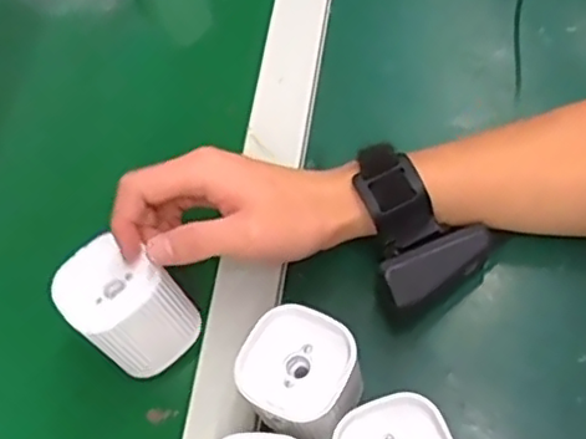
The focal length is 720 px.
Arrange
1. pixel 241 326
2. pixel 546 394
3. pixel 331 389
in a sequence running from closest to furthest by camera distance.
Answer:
pixel 331 389 < pixel 546 394 < pixel 241 326

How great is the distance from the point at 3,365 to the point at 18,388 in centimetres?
1.8

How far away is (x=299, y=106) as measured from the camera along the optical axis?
1.660 feet

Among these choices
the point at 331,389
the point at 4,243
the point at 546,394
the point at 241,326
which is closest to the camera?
the point at 331,389

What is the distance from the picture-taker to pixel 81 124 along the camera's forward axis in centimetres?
54.8

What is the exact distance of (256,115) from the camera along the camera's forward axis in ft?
1.668

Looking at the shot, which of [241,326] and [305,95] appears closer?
[241,326]

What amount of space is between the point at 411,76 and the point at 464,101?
1.70 inches

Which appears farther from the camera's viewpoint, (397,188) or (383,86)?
(383,86)

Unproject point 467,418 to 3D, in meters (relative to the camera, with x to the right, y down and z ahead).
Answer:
(0.097, 0.111, 0.391)

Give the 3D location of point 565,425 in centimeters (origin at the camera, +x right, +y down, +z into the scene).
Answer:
(15.1, 11.4, 38.2)

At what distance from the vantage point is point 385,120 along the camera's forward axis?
0.506m

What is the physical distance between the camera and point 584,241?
1.365 feet

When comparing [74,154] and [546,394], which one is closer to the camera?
[546,394]

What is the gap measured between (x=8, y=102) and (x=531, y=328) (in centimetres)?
41.2

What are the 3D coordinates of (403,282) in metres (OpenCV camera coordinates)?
(0.061, 0.035, 0.392)

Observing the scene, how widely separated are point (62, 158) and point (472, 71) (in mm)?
298

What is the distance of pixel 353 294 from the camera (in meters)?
0.430

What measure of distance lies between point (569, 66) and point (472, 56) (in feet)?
0.225

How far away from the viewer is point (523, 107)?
1.598 feet

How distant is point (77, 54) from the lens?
58.0cm

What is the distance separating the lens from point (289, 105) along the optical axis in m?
0.506

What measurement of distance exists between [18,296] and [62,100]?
16.2cm
